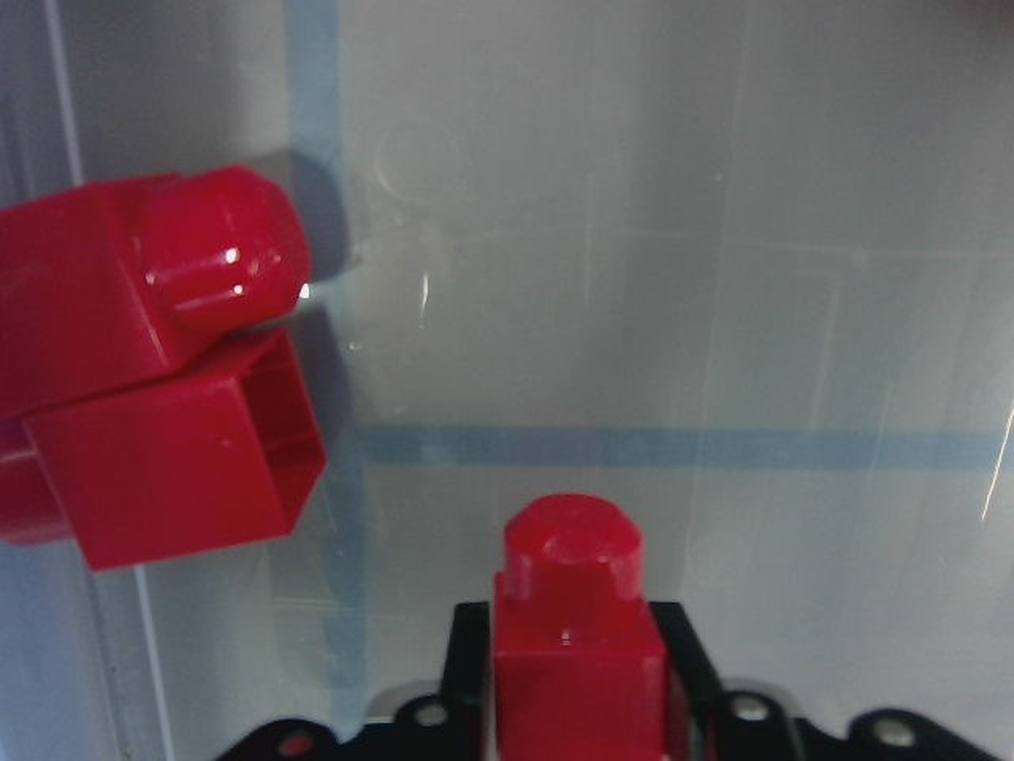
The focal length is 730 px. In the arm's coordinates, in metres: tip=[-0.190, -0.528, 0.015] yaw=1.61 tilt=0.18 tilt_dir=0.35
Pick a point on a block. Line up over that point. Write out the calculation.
Block: at (569, 636)
Going straight down, the gripper lands at: (568, 647)
Error right in the picture ≈ -0.002 m
Error up in the picture ≈ 0.016 m
Picture right, in the arm's axes = (cos(yaw), sin(yaw)) = (cos(1.61), sin(1.61)) = (-0.039, 0.999)
Picture up, in the arm's axes = (-sin(yaw), cos(yaw)) = (-0.999, -0.039)
Move = error right * picture right + error up * picture up = -0.002 * (-0.039, 0.999) + 0.016 * (-0.999, -0.039) = (-0.016, -0.003) m
Goal = tip + move = (-0.190, -0.528) + (-0.016, -0.003) = (-0.206, -0.531) m
Length of the move = sqrt((-0.016)^2 + (-0.003)^2) = 0.016 m
Already lined up (within 0.02 m)? 0.016 < 0.02, so yes
